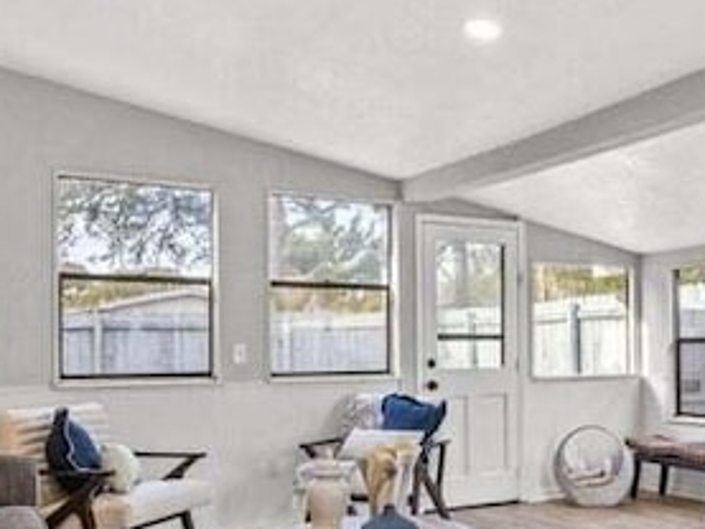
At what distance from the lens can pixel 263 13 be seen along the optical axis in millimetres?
3583

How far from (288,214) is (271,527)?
1915 mm

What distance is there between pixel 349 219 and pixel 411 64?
6.48 feet

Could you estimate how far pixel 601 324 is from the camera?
6513mm

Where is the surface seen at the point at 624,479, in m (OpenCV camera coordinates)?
(1.92, 1.52, 5.89)

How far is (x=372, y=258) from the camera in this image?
579cm

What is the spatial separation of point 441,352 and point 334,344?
0.76 m

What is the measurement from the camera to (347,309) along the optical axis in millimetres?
5671

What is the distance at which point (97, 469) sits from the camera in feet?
13.0

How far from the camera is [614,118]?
13.0 ft

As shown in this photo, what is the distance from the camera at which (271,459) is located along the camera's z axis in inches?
208

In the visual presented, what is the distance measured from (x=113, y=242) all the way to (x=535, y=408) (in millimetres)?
3058

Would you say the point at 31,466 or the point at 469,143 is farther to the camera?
the point at 469,143

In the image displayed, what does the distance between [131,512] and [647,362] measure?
4162 mm

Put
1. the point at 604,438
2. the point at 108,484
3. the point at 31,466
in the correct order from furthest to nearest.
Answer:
the point at 604,438 → the point at 108,484 → the point at 31,466

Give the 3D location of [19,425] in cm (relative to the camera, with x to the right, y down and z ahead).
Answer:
(-156, 78, 431)

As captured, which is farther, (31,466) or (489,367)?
(489,367)

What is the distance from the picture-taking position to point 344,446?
16.4 feet

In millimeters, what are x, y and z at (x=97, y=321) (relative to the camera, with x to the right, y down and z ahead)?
(-1384, 330, 5015)

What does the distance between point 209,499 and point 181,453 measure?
553 mm

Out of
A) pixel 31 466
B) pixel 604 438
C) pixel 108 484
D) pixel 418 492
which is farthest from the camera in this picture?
pixel 604 438

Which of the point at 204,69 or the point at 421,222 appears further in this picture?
the point at 421,222

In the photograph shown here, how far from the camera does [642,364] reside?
6.56 metres
